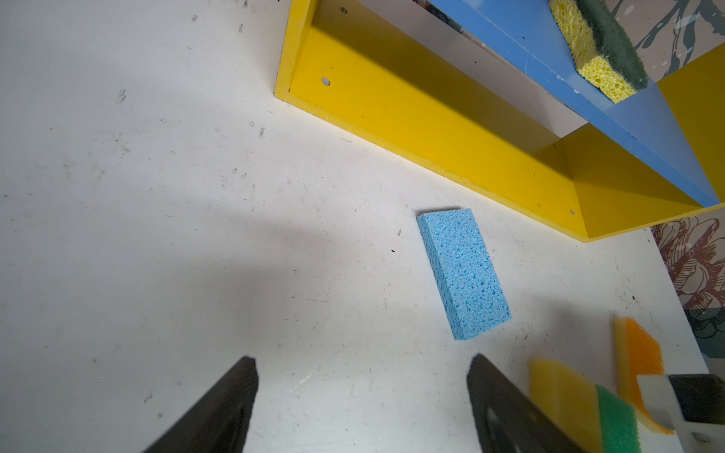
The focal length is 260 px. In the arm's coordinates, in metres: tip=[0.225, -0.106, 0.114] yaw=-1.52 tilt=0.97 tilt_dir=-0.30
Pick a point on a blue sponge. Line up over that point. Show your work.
Blue sponge: pixel (469, 287)
Going straight down, the gripper lands at: (294, 354)
Error right in the picture ≈ 0.167 m
Error up in the picture ≈ 0.055 m
Picture right, in the arm's axes = (cos(yaw), sin(yaw)) = (cos(-1.52), sin(-1.52)) = (0.051, -0.999)
Picture up, in the arm's axes = (-sin(yaw), cos(yaw)) = (0.999, 0.051)
Move = error right * picture right + error up * picture up = 0.167 * (0.051, -0.999) + 0.055 * (0.999, 0.051) = (0.063, -0.164) m
New position = tip + move = (0.225, -0.106) + (0.063, -0.164) = (0.288, -0.270) m
Distance to move = sqrt(0.063^2 + (-0.164)^2) = 0.176 m
Lined up before the move (within 0.02 m)? 0.176 >= 0.02, so no
